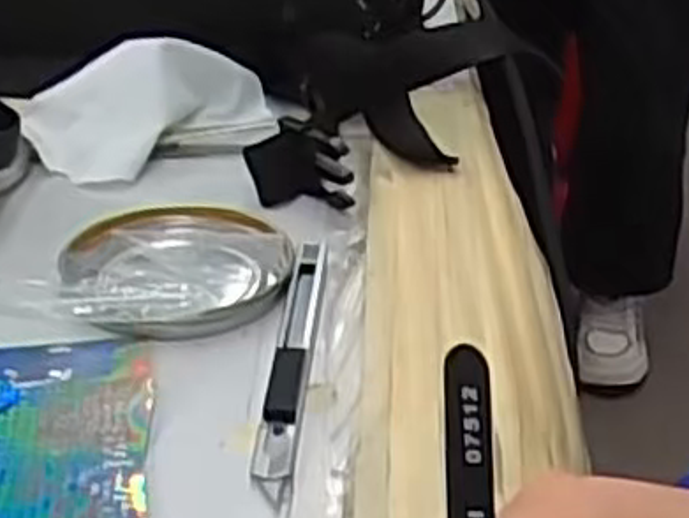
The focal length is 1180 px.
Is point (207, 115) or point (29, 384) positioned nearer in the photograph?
point (29, 384)

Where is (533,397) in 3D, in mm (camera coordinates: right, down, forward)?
(57, 41, 355)

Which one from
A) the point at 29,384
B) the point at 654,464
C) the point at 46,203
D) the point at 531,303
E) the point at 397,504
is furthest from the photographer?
the point at 654,464

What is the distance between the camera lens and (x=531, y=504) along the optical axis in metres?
0.217

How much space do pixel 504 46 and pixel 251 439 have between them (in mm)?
244

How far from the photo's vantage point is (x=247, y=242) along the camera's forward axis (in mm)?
439

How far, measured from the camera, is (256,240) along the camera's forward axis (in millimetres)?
438

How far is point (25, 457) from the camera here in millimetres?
331

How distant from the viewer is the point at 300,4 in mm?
590

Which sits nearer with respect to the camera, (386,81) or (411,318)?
(411,318)

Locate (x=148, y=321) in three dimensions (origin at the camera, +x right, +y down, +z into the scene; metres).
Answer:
(-0.063, 0.020, 0.389)

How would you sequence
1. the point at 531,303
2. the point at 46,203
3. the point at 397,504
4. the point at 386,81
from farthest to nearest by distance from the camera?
1. the point at 386,81
2. the point at 46,203
3. the point at 531,303
4. the point at 397,504

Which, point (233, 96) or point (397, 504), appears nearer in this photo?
point (397, 504)

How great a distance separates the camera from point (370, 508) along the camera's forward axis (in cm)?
31.7

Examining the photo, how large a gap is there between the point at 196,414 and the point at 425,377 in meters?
0.070

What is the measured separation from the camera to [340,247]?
44.6 cm

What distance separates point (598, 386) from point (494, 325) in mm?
1364

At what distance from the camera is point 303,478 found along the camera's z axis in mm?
329

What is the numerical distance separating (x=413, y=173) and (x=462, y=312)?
0.111 metres

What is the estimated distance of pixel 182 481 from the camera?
1.071ft

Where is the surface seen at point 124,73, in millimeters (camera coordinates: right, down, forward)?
(-99, -84, 533)

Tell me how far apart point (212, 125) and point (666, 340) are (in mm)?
1348

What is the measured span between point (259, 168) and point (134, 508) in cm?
19.2
